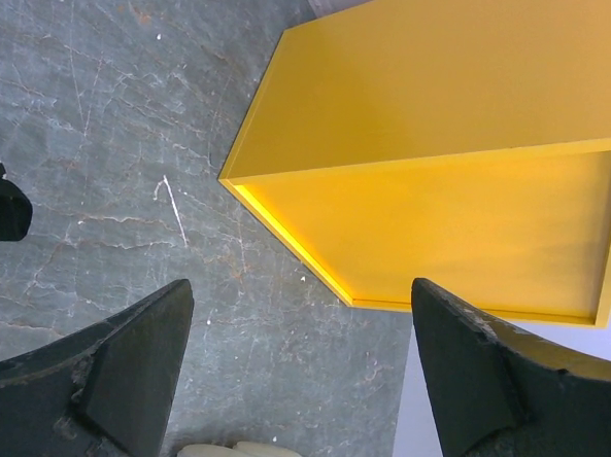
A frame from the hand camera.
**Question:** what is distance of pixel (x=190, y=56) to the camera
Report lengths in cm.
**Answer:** 38.5

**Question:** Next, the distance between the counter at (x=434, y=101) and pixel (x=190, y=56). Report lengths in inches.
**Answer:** 9.1

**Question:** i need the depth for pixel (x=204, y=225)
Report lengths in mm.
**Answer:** 397

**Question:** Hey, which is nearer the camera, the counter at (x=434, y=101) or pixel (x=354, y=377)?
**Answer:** counter at (x=434, y=101)

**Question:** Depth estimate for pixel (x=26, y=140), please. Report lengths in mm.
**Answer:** 263

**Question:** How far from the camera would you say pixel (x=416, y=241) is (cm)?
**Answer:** 43.0

